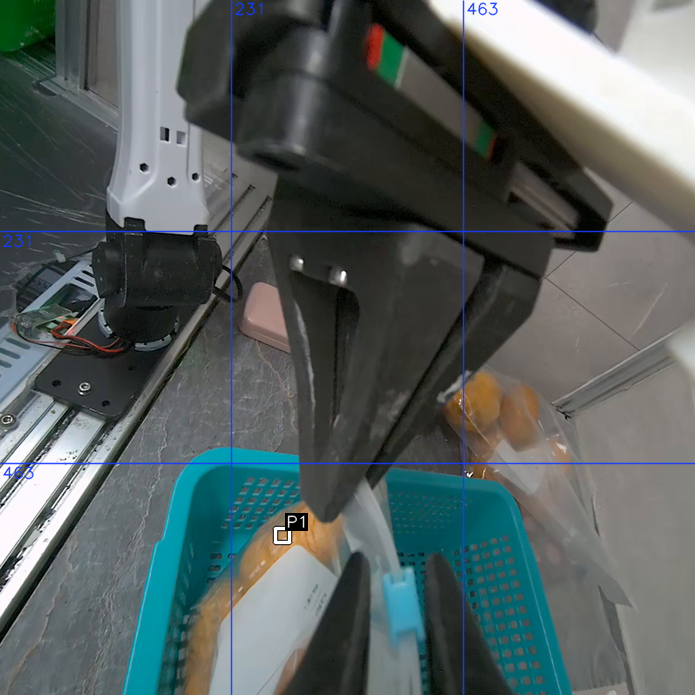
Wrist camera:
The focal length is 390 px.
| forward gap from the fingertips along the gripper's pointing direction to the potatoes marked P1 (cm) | 9.1 |
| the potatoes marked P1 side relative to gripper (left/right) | left |
